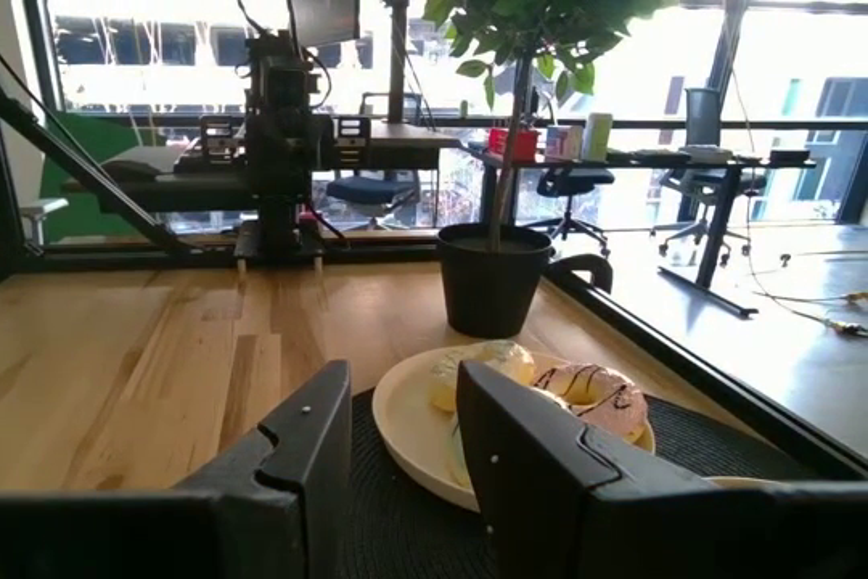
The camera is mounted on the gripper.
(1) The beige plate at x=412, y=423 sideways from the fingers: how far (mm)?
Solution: 27 millimetres right
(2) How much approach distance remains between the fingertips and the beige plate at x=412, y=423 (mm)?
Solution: 233 millimetres
